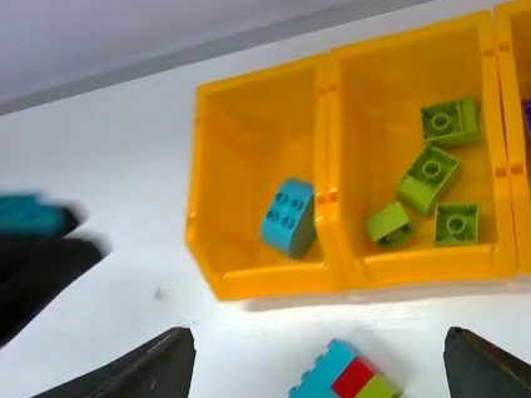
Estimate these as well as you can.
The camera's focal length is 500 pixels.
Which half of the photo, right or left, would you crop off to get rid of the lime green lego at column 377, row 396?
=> Right.
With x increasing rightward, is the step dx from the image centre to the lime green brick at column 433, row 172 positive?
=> Yes.
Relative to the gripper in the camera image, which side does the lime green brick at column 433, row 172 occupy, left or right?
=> Right.
